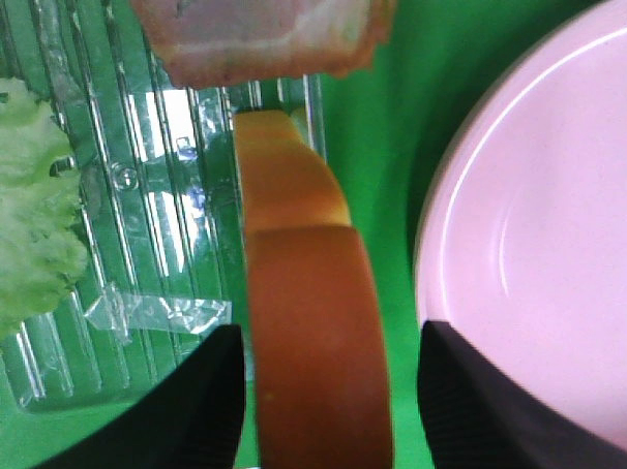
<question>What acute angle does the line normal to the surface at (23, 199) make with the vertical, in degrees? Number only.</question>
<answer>23</answer>
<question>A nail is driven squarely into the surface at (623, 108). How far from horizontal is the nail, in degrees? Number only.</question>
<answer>79</answer>
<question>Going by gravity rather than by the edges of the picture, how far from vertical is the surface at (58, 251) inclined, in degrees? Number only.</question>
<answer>89</answer>
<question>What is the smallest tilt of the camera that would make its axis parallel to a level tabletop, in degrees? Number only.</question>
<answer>69</answer>
